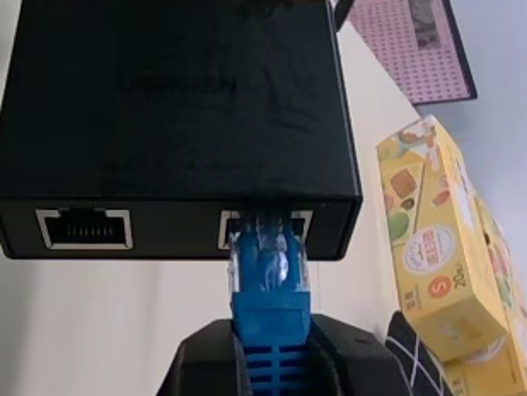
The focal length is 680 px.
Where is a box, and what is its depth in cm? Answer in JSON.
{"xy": [447, 294], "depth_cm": 46.3}
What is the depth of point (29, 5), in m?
0.13
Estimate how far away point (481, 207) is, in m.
0.57
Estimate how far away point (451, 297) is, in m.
0.46
